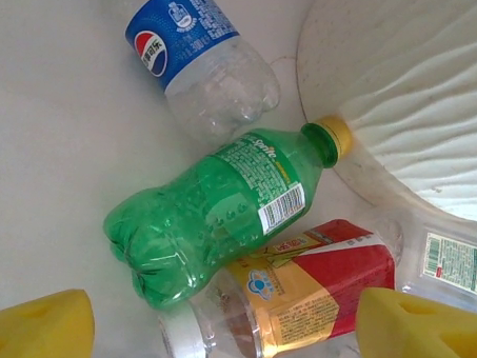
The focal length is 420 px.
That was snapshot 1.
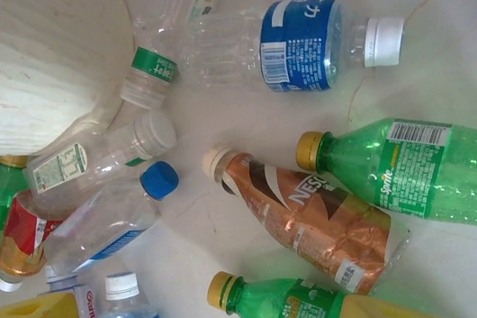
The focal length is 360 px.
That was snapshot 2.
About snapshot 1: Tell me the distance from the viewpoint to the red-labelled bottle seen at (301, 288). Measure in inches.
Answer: Roughly 8.5 inches.
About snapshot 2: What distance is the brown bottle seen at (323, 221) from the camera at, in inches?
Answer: About 8.9 inches from the camera.
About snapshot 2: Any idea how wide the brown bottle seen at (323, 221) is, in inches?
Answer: Approximately 2.1 inches.
